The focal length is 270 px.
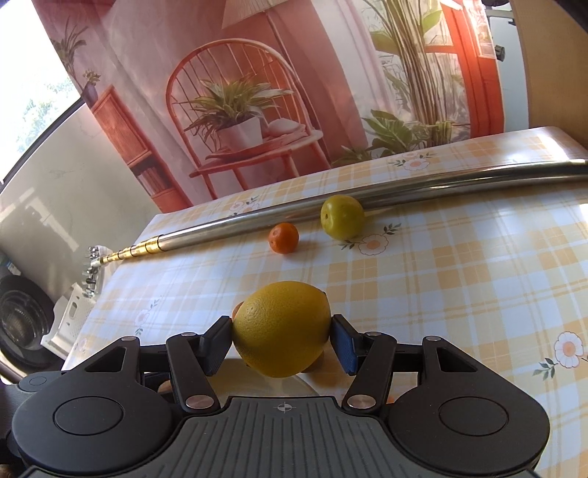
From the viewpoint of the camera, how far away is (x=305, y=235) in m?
0.326

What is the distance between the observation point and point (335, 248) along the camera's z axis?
290mm

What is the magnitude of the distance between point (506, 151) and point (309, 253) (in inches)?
12.96

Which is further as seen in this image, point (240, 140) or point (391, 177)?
point (240, 140)

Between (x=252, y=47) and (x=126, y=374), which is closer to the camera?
(x=126, y=374)

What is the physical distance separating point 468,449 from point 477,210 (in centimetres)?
27.5

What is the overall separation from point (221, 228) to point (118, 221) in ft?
3.582

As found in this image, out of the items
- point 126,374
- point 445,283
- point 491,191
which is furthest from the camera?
point 491,191

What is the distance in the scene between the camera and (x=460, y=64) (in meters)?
0.399

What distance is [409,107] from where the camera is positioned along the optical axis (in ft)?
1.760

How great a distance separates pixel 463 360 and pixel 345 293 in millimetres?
177

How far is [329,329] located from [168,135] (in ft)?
2.833

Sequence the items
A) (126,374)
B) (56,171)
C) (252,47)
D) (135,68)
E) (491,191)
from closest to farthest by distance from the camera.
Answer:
(126,374) < (491,191) < (252,47) < (135,68) < (56,171)

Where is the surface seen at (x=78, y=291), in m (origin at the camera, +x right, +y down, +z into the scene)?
(-0.961, 0.163, 1.041)

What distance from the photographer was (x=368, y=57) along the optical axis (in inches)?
18.82

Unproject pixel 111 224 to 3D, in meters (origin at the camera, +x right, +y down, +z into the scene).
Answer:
(-0.846, -0.162, 1.180)

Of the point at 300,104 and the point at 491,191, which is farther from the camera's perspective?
the point at 300,104

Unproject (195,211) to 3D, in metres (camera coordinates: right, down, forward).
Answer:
(-0.172, -0.091, 0.534)

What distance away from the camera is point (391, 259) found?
0.808ft

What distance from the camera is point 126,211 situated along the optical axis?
1193 millimetres

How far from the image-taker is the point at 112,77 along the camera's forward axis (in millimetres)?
621

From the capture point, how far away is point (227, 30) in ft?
1.608

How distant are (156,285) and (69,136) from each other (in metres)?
1.093
